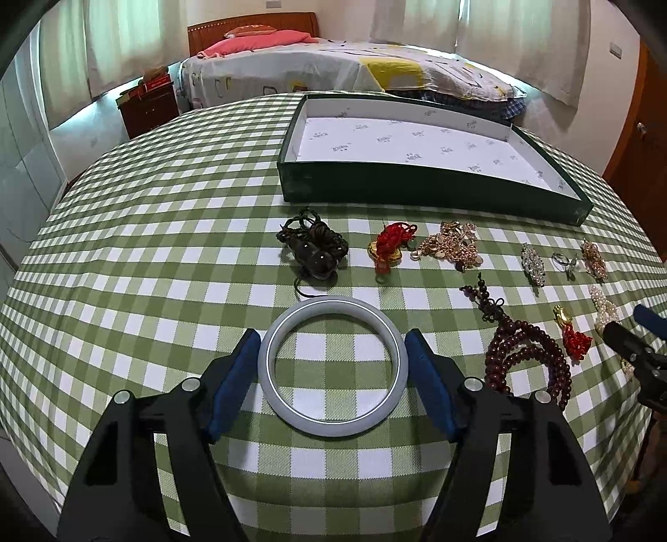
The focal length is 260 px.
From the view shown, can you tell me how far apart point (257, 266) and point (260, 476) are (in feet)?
0.387

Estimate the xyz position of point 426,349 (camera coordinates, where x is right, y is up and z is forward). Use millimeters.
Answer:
(37, -32, 95)

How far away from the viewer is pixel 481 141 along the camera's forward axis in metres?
0.296

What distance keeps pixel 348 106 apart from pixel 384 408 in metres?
0.350

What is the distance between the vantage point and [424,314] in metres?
0.134

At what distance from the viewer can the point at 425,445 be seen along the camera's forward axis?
9.1cm

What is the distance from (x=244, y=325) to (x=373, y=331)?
6.8 centimetres

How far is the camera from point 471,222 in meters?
0.184

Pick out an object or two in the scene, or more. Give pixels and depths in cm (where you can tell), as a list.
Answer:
- grey-white bangle (334, 419)
- red knot charm (389, 246): 14.6 cm
- bed (334, 71): 48.7 cm
- green box (416, 184): 17.4 cm

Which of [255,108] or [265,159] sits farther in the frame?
[255,108]

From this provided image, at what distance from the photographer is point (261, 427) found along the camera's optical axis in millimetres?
96

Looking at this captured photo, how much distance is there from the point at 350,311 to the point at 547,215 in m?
0.228

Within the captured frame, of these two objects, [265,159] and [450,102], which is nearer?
[265,159]

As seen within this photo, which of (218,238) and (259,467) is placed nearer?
(259,467)

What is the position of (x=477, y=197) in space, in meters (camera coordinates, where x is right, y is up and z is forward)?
(0.118, 0.058, 0.181)

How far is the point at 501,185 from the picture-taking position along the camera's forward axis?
0.167 meters

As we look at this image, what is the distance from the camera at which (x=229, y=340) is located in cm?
12.3

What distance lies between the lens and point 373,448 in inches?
3.60
